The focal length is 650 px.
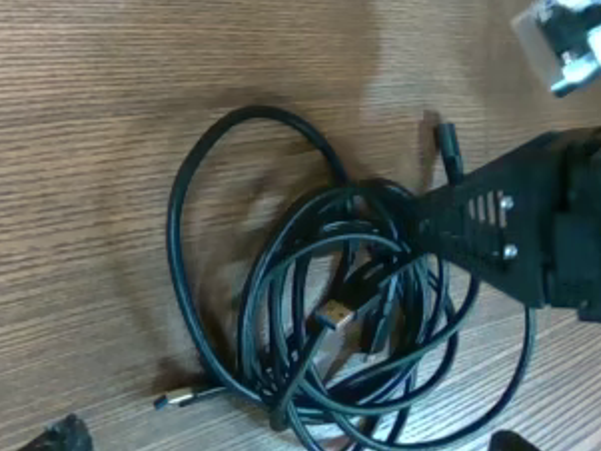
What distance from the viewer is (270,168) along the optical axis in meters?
0.291

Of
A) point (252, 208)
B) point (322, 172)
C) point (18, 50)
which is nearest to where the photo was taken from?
point (18, 50)

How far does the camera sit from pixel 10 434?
231 mm

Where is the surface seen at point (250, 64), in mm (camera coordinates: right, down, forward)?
(-22, -69, 279)

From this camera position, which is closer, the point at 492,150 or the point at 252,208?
the point at 252,208

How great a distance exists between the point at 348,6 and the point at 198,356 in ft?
0.582

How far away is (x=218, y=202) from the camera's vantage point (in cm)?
27.6

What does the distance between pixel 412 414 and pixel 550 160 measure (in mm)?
176

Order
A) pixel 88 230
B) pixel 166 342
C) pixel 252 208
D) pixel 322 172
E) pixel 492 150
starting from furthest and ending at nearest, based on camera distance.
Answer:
pixel 492 150 → pixel 322 172 → pixel 252 208 → pixel 166 342 → pixel 88 230

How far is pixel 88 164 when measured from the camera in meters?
0.240

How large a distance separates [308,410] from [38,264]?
0.439ft

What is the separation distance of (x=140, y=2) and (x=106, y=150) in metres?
0.058

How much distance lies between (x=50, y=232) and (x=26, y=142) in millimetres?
33

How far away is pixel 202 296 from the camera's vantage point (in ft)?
0.905

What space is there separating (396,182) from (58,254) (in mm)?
178

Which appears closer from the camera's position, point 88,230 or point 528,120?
point 88,230

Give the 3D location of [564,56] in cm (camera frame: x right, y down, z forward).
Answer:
(10.4, -6.7, 25.6)

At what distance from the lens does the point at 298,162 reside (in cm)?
30.1

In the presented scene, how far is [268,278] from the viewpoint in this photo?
0.915 feet

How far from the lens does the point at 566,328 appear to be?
0.466 m

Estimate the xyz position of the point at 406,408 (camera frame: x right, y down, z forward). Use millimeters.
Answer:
(57, 98, 348)

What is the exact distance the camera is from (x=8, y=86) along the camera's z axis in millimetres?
220

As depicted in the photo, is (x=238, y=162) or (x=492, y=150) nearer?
(x=238, y=162)
